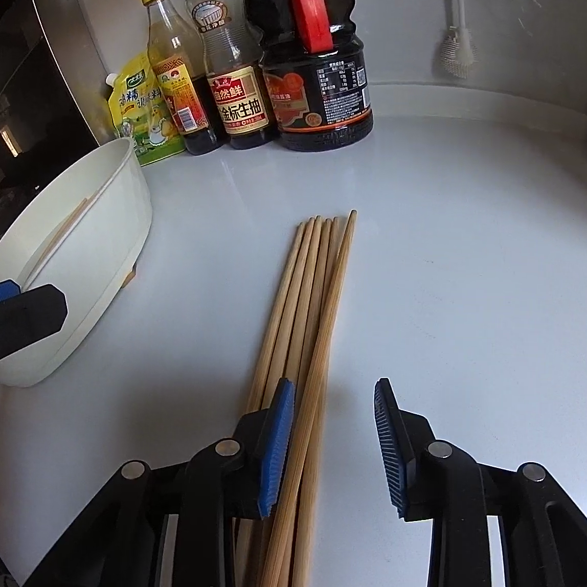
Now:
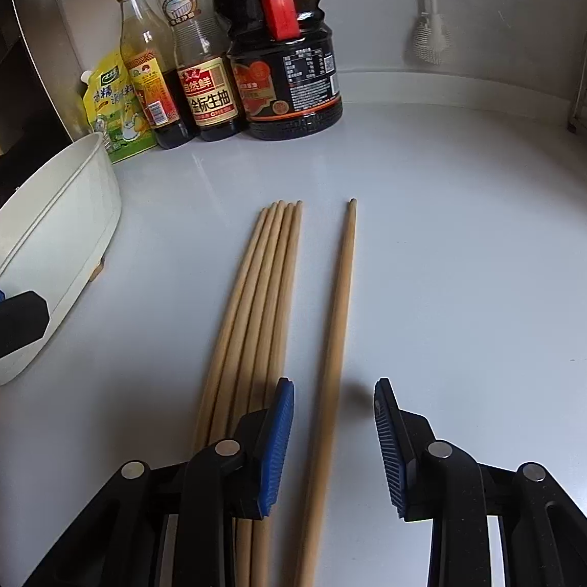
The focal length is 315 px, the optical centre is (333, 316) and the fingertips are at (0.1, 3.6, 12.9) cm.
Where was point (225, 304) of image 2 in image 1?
[266, 318]
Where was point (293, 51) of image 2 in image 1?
[327, 64]
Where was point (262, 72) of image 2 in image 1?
[296, 83]
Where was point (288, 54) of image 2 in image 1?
[322, 67]
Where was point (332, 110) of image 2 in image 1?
[363, 123]
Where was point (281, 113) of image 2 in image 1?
[314, 125]
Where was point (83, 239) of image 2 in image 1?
[116, 245]
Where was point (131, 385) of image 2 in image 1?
[158, 389]
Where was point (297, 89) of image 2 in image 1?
[331, 102]
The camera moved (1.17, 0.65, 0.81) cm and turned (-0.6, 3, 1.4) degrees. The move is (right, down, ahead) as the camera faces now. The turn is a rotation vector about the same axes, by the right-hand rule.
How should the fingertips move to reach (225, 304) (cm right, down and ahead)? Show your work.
In image 1: (266, 318)
Lens distortion: too large to triangulate
Estimated depth ≈ 16.8 cm
Right of the camera ≈ -6.0 cm
Down from the camera ≈ -0.7 cm
Offset = (right, down, depth) − fingertips = (-6.0, -0.7, 16.8) − (0.1, 3.6, 12.9) = (-6.1, -4.3, 3.9) cm
Between the fingers? no
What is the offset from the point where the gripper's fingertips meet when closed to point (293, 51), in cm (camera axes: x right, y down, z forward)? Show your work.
In image 1: (327, 64)
Lens distortion: too large to triangulate
Estimated depth ≈ 19.2 cm
Right of the camera ≈ -3.3 cm
Down from the camera ≈ -22.1 cm
Offset = (right, down, depth) − fingertips = (-3.3, -22.1, 19.2) − (0.1, 3.6, 12.9) = (-3.4, -25.7, 6.3) cm
Between the fingers? no
